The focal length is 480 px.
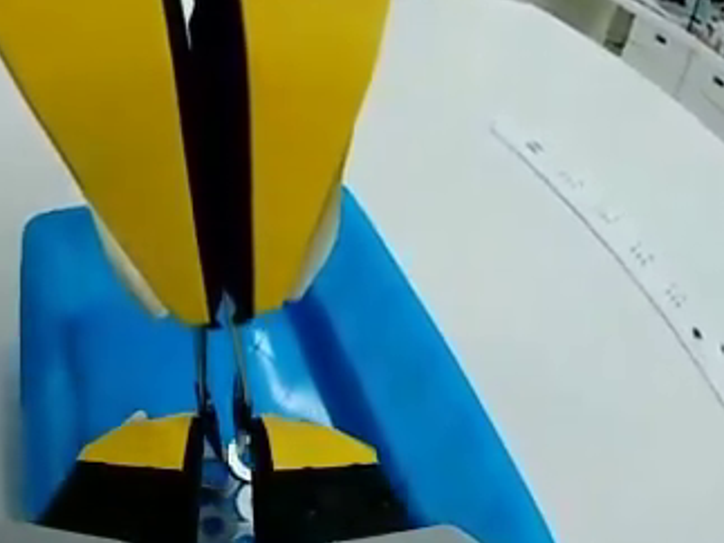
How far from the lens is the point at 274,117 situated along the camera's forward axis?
0.052 meters

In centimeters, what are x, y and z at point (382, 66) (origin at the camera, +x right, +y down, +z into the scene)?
(2.5, -18.7, 41.3)

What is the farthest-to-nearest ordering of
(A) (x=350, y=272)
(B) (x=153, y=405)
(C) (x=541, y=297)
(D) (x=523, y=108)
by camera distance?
1. (D) (x=523, y=108)
2. (C) (x=541, y=297)
3. (A) (x=350, y=272)
4. (B) (x=153, y=405)

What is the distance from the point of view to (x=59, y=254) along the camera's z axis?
0.446 ft

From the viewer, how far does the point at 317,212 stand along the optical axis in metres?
0.060

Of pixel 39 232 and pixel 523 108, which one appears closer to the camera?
pixel 39 232

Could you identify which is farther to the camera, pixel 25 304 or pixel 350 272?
pixel 350 272

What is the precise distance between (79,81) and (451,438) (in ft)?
0.442

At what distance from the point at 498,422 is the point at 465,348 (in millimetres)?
39

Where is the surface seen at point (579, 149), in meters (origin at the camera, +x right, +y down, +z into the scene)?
(0.209, -0.102, 0.401)

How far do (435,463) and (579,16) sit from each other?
334.1 centimetres

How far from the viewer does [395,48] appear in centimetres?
45.8

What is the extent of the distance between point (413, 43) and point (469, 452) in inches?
18.08

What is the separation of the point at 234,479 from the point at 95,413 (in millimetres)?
54

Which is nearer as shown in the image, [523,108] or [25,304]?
[25,304]

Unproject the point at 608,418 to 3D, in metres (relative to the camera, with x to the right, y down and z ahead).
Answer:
(0.127, 0.075, 0.207)

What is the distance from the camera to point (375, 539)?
0.212ft

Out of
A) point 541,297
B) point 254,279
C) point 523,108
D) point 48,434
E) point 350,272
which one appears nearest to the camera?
point 254,279

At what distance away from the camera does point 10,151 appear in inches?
8.54

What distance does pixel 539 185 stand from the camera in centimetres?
33.4

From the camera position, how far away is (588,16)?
2652 millimetres

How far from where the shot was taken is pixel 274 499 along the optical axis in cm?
7.5

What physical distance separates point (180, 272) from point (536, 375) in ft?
0.656
